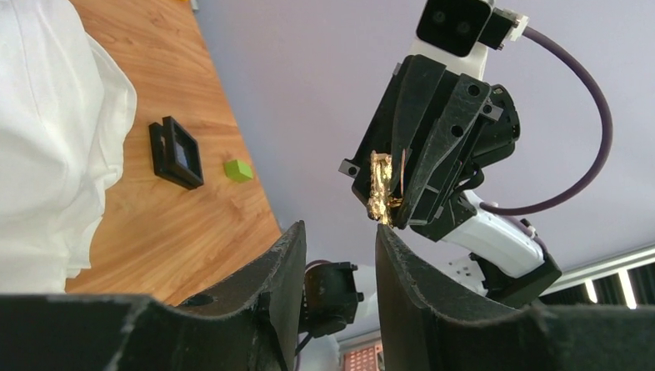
distance from camera to the point at (81, 35):
201mm
the point at (419, 152) observed depth:
206mm
the point at (189, 72) observed depth:
607mm
the point at (637, 176) depth:
701mm
farther-by the point at (162, 52) vs the point at (67, 243):
282mm
the point at (439, 237) distance from viewpoint:
372mm
the point at (439, 237) / the point at (419, 152) distance:
193mm
